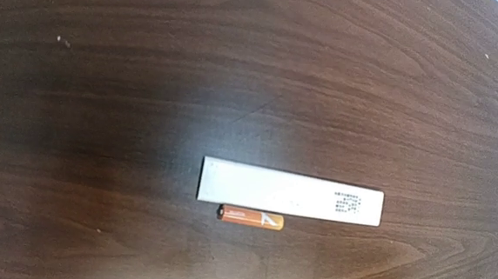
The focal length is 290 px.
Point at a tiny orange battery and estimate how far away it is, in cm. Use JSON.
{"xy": [228, 213], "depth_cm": 19.1}
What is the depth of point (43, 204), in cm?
17.0
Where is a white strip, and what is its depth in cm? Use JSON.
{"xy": [228, 182], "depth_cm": 19.6}
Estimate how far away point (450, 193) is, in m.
0.25
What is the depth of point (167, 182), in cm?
18.9
